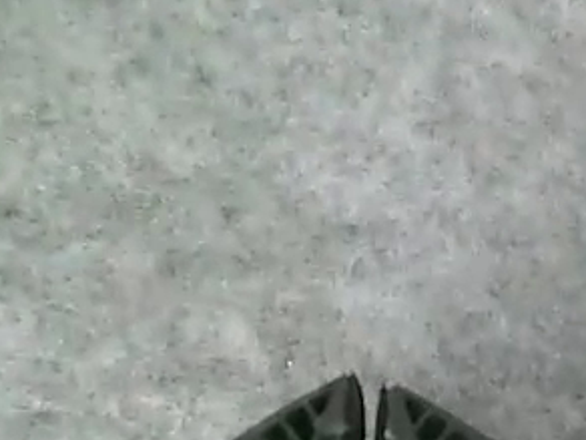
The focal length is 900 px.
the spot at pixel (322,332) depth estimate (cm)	16.3
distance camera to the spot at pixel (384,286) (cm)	16.7
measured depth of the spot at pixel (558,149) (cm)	17.9
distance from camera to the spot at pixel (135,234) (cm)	16.9
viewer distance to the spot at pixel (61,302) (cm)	16.4
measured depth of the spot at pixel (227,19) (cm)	18.6
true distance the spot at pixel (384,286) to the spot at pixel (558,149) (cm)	4.7
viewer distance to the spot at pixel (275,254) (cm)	16.8
